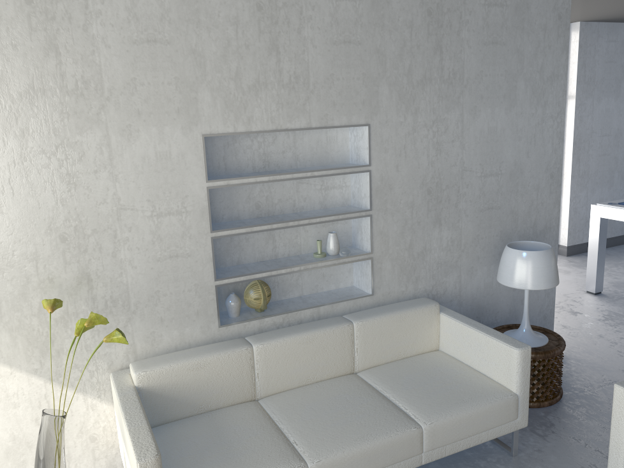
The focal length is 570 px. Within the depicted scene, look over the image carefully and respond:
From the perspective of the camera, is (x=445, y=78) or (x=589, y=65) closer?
(x=445, y=78)

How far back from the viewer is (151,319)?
276 cm

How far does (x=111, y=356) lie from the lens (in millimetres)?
2709

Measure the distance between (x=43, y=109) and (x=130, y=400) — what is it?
1.29 m

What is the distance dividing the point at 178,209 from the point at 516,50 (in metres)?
2.25

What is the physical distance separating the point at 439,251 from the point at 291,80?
4.58 ft

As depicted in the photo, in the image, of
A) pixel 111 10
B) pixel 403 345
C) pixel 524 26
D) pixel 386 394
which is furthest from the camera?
pixel 524 26

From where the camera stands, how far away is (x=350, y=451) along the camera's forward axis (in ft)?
7.81

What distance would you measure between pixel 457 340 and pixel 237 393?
1242mm

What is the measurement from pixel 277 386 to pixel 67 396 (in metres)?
1.00

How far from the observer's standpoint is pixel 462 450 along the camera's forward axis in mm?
2684

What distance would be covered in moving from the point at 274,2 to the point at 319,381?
192 centimetres

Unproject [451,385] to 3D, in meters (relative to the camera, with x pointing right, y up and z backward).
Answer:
(0.70, -0.76, -2.84)

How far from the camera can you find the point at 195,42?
2.61 m

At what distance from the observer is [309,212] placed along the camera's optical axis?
10.6 ft

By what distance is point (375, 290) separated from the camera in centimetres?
331

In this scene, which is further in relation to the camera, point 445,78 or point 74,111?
point 445,78

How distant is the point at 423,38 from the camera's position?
314 centimetres

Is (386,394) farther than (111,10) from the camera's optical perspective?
Yes

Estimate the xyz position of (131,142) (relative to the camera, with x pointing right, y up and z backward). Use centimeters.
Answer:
(-82, 42, -257)

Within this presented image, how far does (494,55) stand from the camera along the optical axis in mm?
3372

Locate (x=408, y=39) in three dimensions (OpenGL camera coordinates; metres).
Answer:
(0.53, 1.07, -3.10)

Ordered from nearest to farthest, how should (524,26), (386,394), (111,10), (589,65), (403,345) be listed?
(111,10)
(386,394)
(403,345)
(524,26)
(589,65)
